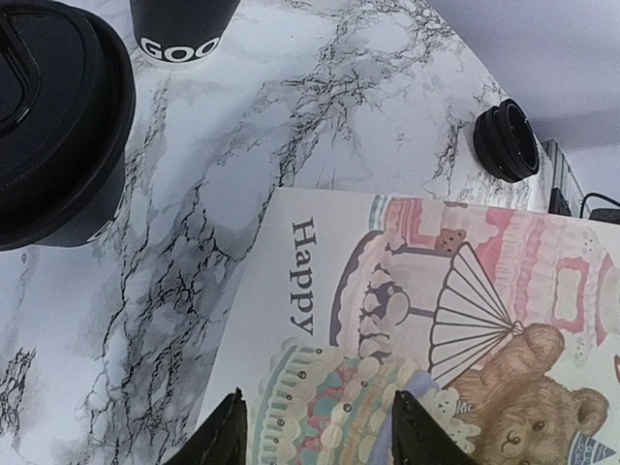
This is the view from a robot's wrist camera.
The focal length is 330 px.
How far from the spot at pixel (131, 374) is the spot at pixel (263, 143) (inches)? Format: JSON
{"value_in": 6.9}
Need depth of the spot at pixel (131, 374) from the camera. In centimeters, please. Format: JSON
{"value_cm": 16.2}
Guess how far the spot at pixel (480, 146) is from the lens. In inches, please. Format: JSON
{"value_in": 12.6}
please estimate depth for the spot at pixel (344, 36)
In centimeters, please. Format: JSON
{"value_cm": 27.3}
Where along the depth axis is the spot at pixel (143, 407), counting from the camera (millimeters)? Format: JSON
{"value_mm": 162}
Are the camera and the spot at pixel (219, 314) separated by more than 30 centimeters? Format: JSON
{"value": false}
